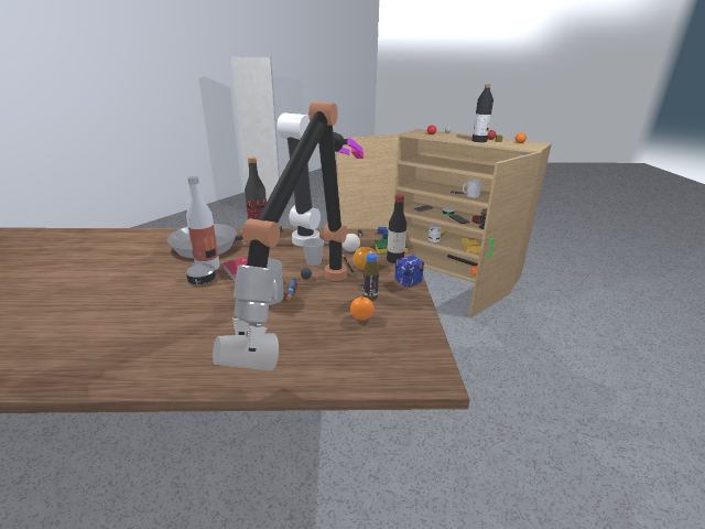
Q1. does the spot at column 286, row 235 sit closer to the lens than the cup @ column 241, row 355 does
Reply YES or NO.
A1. NO

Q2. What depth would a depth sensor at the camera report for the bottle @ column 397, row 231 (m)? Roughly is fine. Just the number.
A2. 1.3

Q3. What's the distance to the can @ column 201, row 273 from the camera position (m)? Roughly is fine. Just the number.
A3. 1.2

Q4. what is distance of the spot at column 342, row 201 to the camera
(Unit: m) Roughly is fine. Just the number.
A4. 2.6

